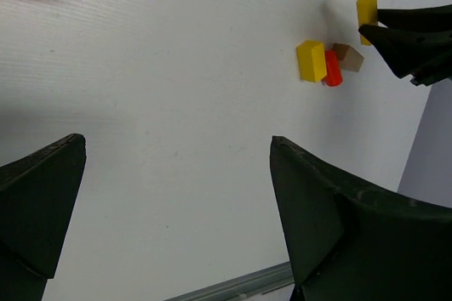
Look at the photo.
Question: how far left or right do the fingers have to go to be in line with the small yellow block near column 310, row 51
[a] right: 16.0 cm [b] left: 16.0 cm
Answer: a

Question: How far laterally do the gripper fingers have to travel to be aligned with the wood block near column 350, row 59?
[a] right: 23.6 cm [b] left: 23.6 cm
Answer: a

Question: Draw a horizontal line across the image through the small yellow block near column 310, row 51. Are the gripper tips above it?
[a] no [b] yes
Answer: a

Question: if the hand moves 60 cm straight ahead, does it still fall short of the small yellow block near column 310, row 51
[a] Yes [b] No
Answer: b

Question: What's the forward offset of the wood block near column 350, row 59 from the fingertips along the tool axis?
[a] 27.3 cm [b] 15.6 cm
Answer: a

